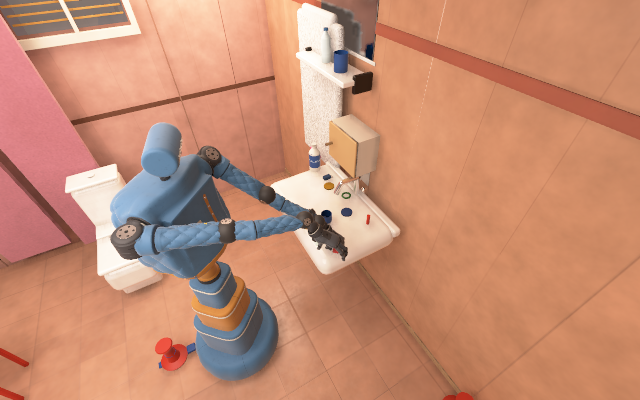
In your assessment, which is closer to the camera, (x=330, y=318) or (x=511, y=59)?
(x=511, y=59)

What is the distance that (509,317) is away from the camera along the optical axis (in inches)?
53.30

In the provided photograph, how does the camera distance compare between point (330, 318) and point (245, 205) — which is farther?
point (245, 205)

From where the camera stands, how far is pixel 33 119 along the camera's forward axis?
80.34 inches

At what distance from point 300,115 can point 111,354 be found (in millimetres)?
2346

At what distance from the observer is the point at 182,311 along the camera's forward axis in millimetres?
2407

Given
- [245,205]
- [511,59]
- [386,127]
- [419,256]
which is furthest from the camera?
[245,205]

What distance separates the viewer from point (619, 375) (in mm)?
1015

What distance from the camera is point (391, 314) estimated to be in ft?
7.729

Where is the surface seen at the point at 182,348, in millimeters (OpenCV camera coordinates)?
(-991, 1070, 2176)

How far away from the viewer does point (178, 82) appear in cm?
253.8

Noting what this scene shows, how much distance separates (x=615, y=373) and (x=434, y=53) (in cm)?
130.9

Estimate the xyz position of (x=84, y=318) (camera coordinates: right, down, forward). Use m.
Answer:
(-1.857, 0.935, 2.381)

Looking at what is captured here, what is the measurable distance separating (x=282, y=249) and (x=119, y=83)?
1887mm

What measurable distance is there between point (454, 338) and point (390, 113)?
1.359 metres

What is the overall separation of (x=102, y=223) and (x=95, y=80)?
1.114 metres

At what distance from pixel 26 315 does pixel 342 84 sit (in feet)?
9.879

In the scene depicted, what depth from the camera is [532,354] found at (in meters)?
1.312

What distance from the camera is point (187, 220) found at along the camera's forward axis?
120.7 centimetres

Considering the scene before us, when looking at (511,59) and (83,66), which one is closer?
(511,59)

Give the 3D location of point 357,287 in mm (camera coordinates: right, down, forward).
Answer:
(314, 734, 2531)

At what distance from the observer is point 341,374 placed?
6.746 ft

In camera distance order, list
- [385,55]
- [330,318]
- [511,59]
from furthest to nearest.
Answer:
[330,318]
[385,55]
[511,59]
